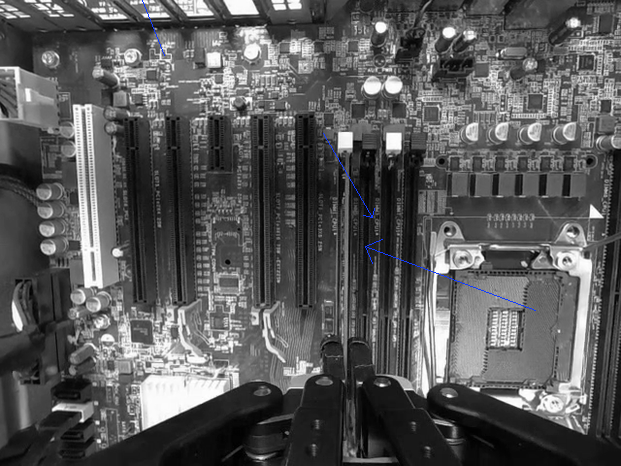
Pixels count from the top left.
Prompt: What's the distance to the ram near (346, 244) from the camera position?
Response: It's about 7.2 inches away.

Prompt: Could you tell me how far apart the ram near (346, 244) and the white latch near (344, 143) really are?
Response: 1.9 inches or so.

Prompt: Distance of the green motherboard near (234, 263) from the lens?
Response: Depth: 7.5 inches.

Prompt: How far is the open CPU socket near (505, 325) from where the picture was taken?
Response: 7.2 inches.

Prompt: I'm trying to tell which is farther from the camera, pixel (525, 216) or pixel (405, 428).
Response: Pixel (525, 216) is further away.

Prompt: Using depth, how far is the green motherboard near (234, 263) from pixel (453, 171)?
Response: About 4.5 inches, straight-line.

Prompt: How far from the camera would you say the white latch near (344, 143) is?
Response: 6.4 inches or so.

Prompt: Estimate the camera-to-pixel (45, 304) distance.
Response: Depth: 7.2 inches.

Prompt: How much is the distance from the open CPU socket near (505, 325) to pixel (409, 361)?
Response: I get 1.9 inches.

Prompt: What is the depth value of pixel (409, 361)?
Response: Its depth is about 7.4 inches.

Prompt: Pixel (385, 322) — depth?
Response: I'd estimate 7.3 inches.

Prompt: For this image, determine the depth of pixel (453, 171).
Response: 7.0 inches, roughly.

